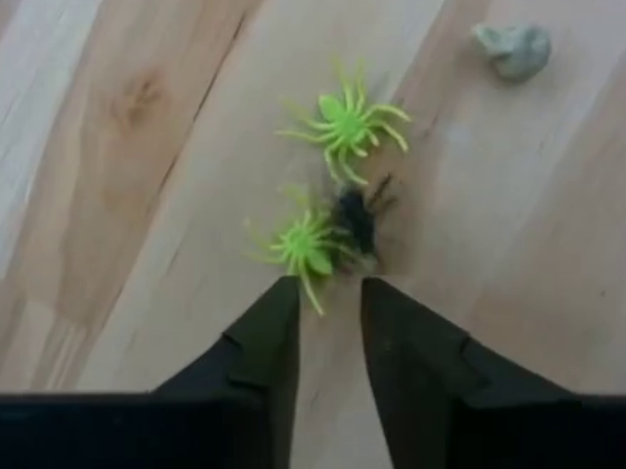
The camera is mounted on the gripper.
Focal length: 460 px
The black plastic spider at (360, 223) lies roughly 2.5 cm from the fingertips.
